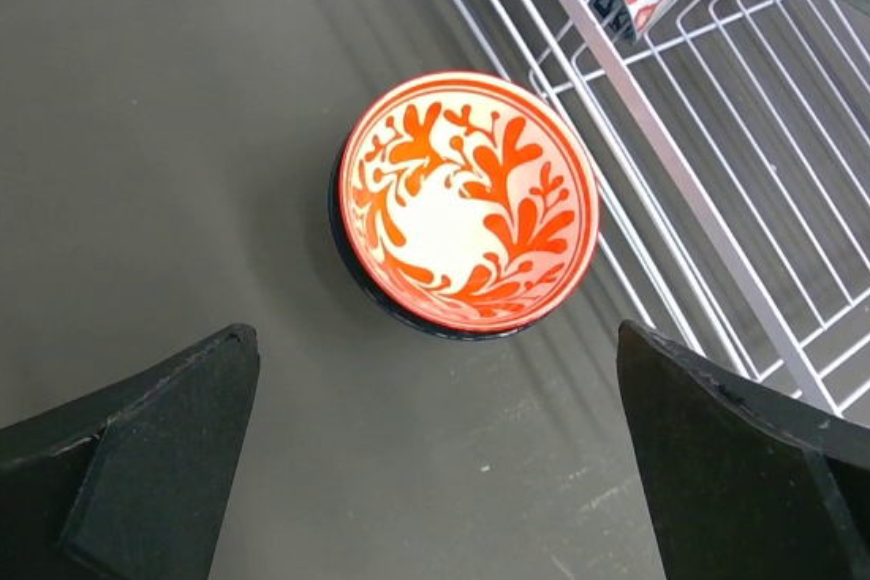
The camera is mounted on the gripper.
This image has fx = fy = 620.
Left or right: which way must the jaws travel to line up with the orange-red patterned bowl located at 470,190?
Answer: Right
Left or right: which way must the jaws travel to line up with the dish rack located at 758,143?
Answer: Right
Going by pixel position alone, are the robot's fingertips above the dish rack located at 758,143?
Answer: No
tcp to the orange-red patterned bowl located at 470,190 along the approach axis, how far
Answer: 6 inches
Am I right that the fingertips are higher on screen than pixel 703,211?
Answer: No
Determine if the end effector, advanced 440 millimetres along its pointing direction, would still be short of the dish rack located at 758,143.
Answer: No
